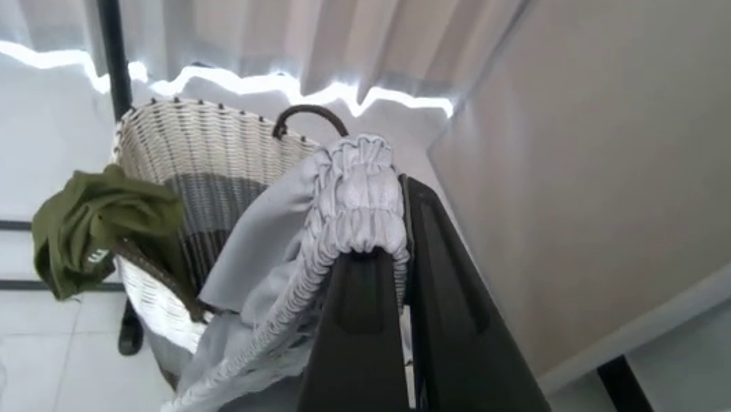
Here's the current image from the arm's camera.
Prompt: In terms of distance from the camera, does point (247, 81) exceed point (566, 91)? (yes/no)
Response: Yes.

Prompt: For this image, determine the depth of point (29, 110). Answer in cm. Answer in a sentence.
Response: The depth is 112.1 cm.

Prompt: camera to point (25, 356) distance pls
Answer in cm. Tell me briefly.
Response: Around 77.9 cm.

Prompt: At what distance from the camera does point (77, 26) appear? Answer in cm. Tell me briefly.
Response: 118.8 cm or so.

